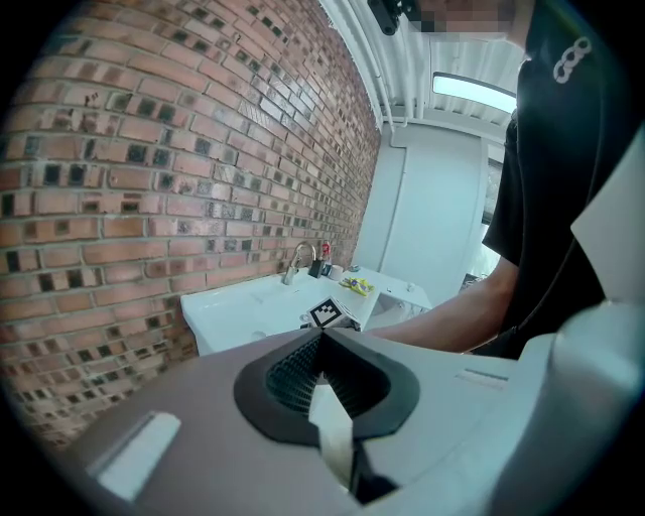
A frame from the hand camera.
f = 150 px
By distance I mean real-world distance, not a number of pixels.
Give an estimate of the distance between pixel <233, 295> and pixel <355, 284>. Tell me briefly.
Pixel <233, 295> and pixel <355, 284> sit about 72.2 centimetres from each other.
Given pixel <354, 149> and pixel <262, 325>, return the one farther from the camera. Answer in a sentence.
From the camera's viewpoint, the farther of pixel <354, 149> and pixel <262, 325> is pixel <354, 149>.
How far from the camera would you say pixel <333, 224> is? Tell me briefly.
From the lens, pixel <333, 224> is about 121.9 centimetres away.
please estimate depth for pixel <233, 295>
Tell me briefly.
Measured from the camera, pixel <233, 295> is 54.8 centimetres away.
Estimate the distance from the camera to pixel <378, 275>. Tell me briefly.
Looking through the camera, pixel <378, 275> is about 158.4 centimetres away.
